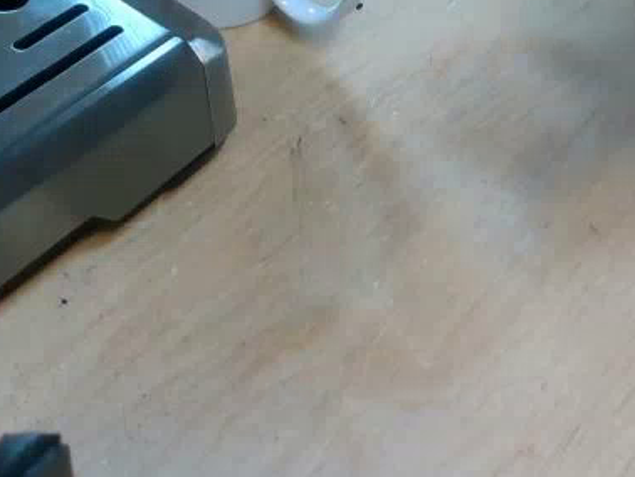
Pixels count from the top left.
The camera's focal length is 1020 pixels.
Comparing how far the spot at pixel (89, 177) and the counter seen at (508, 259) are from the camera, the farther is the counter seen at (508, 259).
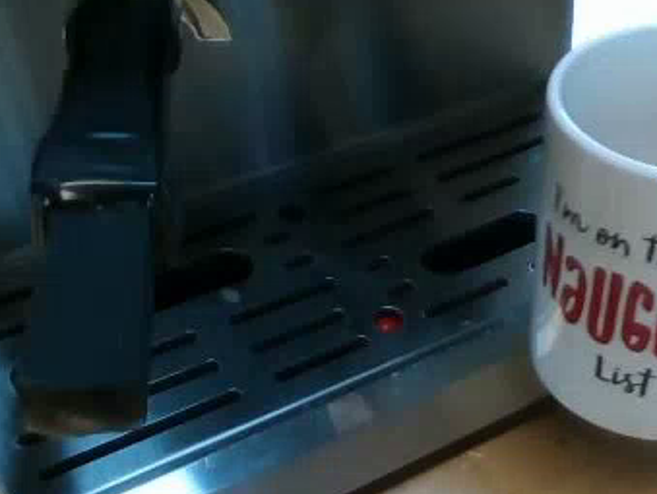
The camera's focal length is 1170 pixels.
Comparing how far the spot at pixel (103, 303) and the espresso machine seen at (396, 66) are from the camera, the farther is the espresso machine seen at (396, 66).
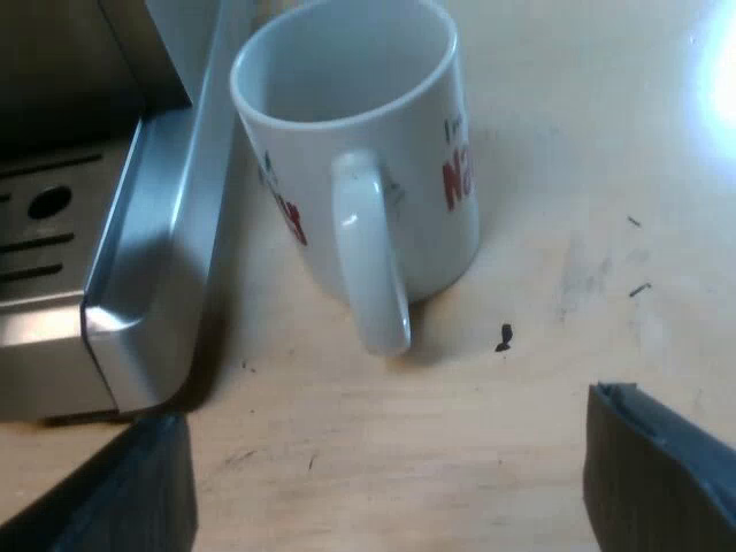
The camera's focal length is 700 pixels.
Comparing how far the spot at pixel (597, 250) and the spot at pixel (357, 465) are from the camera, the farther is the spot at pixel (597, 250).
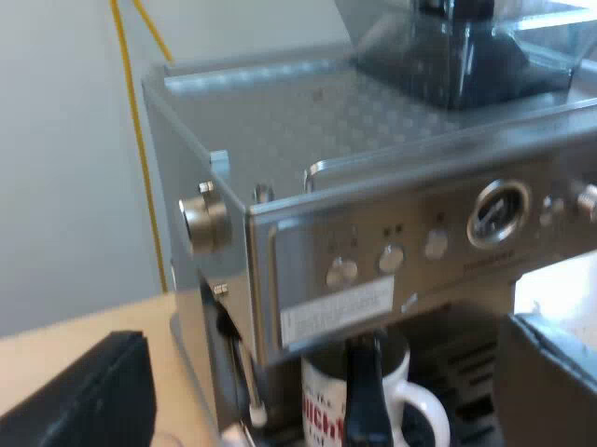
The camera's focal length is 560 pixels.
Comparing how far the brushed-steel espresso machine seen at (373, 251) and the spot at pixel (292, 90) are from the camera, the farther is the spot at pixel (292, 90).
